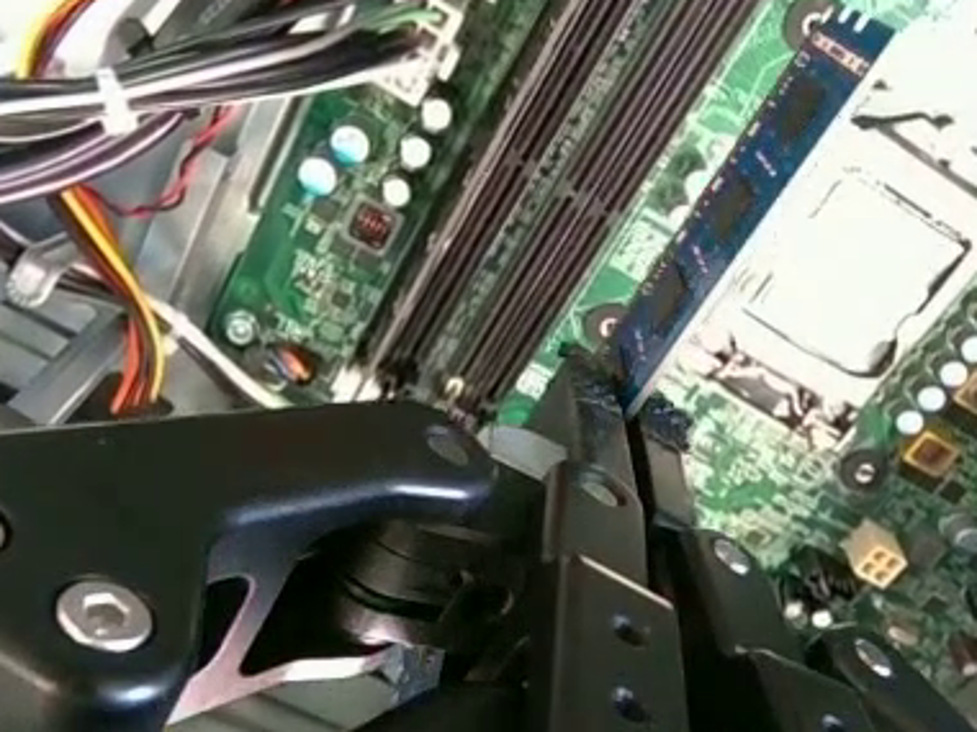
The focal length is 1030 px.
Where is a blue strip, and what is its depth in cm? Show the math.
Pixel: (818, 83)
Edge pixels: (623, 370), (864, 18)
Apparent span = √((864 - 623)² + (370 - 18)²) = 427 px
Physical span ≈ 6.1 cm
Distance from the camera = focal length × physical span / apparent span = 1030 × 6.1 / 427 = 14.7 cm
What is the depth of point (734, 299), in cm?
22.4
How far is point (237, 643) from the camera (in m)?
0.096
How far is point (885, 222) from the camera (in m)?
0.215
